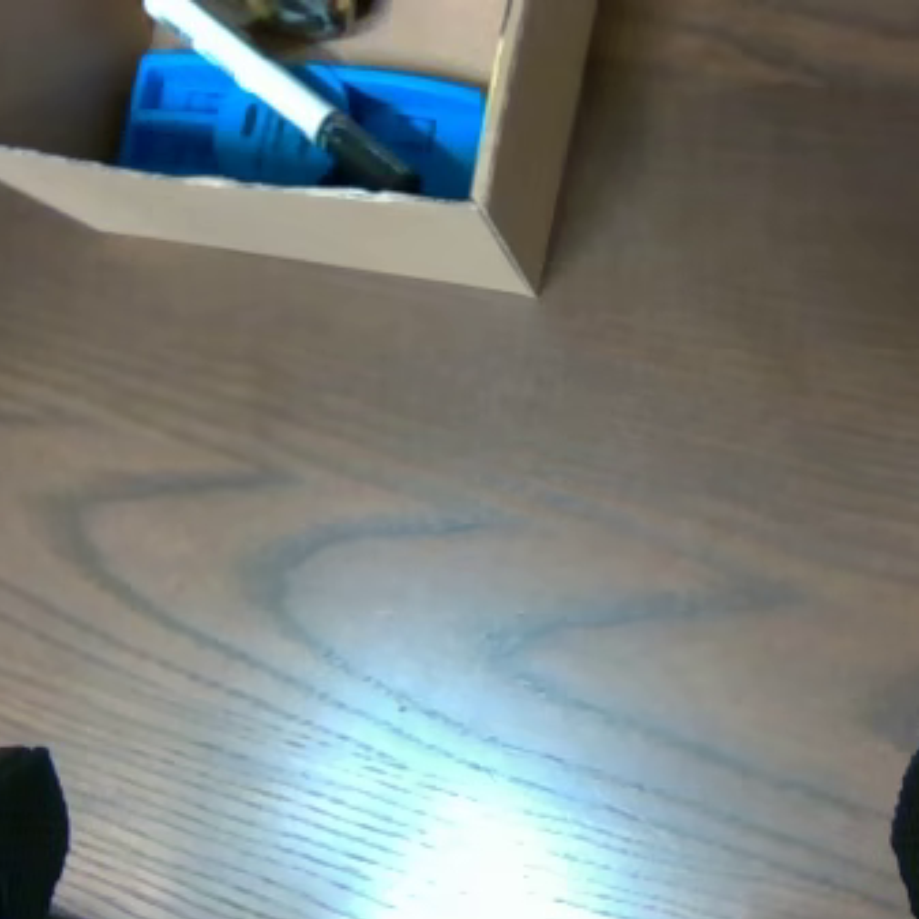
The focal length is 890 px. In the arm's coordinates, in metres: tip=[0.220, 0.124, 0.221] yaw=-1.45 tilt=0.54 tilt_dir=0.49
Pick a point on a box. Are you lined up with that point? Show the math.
Box: at (34, 58)
Spot straight below the gripper: (611, 627)
Gap right in the picture ≈ -0.201 m
Gap up in the picture ≈ 0.205 m
Picture right, in the arm's axes = (cos(yaw), sin(yaw)) = (cos(-1.45), sin(-1.45)) = (0.121, -0.993)
Picture up, in the arm's axes = (-sin(yaw), cos(yaw)) = (0.993, 0.121)
Move = gap right × picture right + gap up × picture up = -0.201 × (0.121, -0.993) + 0.205 × (0.993, 0.121) = (0.179, 0.224) m
New position = tip + move = (0.220, 0.124) + (0.179, 0.224) = (0.399, 0.348) m
Distance to move = √(0.179² + 0.224²) = 0.287 m
Lined up (within 0.02 m)? 0.287 ≥ 0.02, so no
